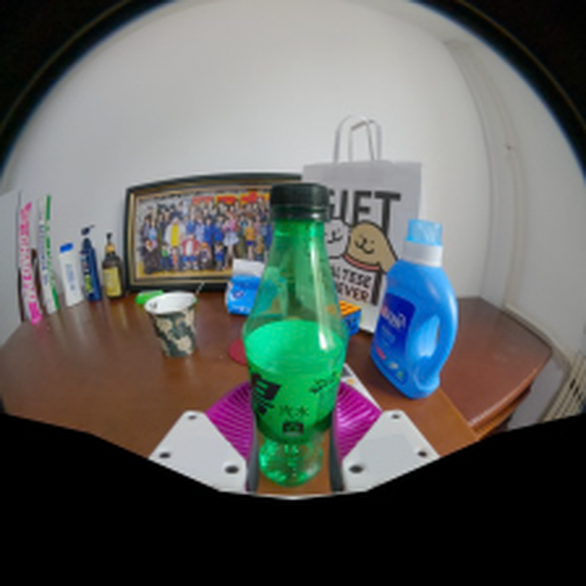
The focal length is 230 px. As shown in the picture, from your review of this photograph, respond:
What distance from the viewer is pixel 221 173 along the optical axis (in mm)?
584

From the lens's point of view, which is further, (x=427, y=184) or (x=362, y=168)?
(x=427, y=184)

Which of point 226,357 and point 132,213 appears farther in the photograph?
point 132,213

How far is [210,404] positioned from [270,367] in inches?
8.99

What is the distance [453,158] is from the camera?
2.246 feet

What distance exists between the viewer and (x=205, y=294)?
25.30 inches

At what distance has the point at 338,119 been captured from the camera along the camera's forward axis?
617 millimetres

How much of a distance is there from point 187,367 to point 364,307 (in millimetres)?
357

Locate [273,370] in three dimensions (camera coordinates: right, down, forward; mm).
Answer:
(-9, 34, 95)

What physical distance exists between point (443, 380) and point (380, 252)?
310mm

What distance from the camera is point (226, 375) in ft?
1.065

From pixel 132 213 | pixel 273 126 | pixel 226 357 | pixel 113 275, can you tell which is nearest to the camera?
pixel 226 357

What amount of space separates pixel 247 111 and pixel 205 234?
45.2cm

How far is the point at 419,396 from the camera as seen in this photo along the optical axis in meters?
0.269

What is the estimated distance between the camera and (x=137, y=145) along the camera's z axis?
0.538 m

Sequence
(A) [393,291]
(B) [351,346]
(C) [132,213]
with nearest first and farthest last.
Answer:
(A) [393,291] → (B) [351,346] → (C) [132,213]

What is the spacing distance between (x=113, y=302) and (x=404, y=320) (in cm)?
75.5

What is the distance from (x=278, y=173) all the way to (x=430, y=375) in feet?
2.047

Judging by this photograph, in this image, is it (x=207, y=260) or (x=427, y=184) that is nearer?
(x=207, y=260)

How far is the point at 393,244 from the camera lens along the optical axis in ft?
1.255

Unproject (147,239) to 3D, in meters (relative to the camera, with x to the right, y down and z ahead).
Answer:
(-0.464, -0.168, 0.608)

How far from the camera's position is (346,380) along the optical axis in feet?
0.993

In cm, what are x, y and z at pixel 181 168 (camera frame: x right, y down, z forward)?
(-36.8, -40.7, 60.8)
